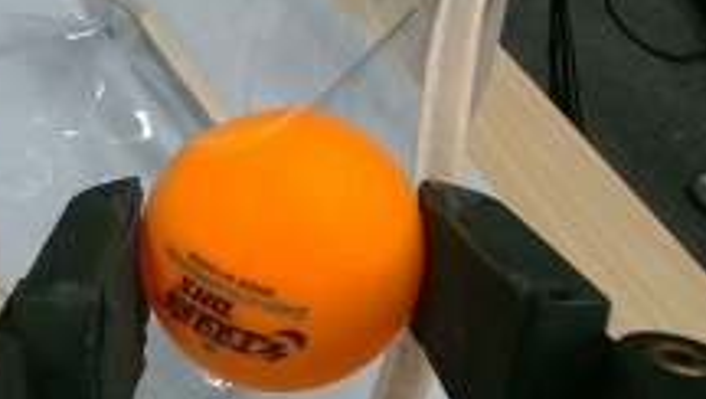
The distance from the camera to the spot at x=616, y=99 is 1408 mm.
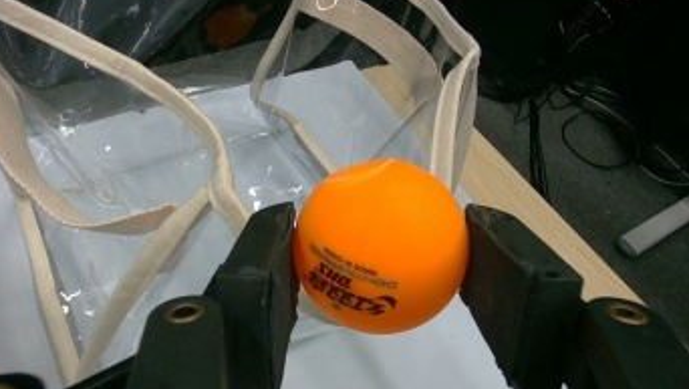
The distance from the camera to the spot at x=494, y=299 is 79 mm.
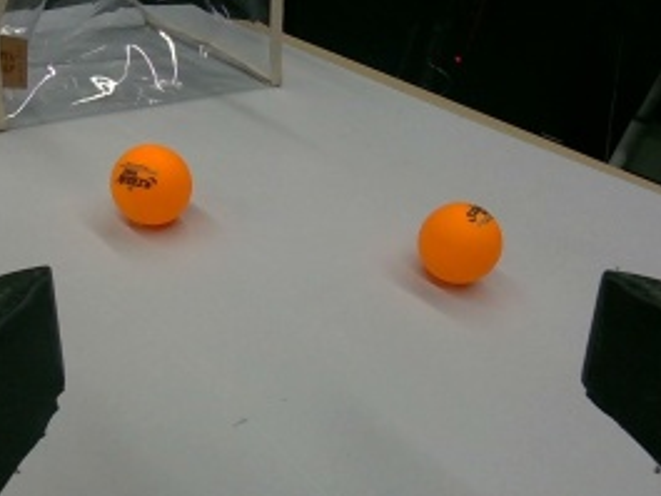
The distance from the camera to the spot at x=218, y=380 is 200 mm.
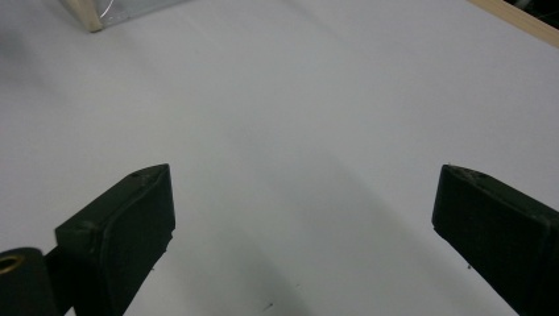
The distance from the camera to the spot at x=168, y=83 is 223 mm.
